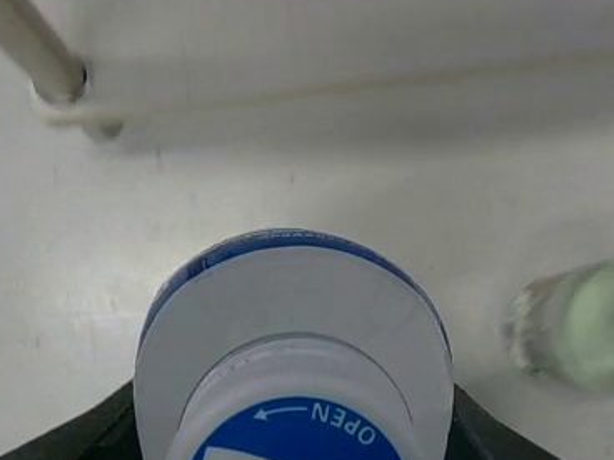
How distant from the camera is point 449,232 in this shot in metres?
0.410

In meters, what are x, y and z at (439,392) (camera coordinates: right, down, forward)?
(0.022, 0.027, 0.105)

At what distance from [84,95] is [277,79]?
0.102 meters

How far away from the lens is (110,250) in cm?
40.7

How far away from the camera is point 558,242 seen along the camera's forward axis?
0.409m

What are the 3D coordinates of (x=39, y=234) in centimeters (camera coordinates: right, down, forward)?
(-16.5, 0.3, 40.9)

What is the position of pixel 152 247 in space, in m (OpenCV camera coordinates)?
(-0.095, 0.011, 0.407)

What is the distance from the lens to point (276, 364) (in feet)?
0.257

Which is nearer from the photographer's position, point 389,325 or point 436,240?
point 389,325

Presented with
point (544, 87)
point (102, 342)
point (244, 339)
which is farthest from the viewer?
point (544, 87)

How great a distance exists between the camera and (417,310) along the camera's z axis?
108 mm

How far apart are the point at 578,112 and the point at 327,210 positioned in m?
0.175

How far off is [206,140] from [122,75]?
75 millimetres

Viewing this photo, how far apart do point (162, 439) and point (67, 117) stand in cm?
28.6

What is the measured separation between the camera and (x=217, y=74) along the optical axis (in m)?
0.358

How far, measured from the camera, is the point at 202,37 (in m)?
0.362

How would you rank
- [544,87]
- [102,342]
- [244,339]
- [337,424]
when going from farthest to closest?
[544,87]
[102,342]
[244,339]
[337,424]

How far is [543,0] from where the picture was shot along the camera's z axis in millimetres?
367

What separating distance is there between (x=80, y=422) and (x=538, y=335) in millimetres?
270

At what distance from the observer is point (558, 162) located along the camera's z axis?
418mm

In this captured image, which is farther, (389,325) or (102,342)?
(102,342)

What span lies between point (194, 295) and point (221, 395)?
3.1cm

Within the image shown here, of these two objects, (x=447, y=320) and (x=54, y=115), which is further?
(x=447, y=320)
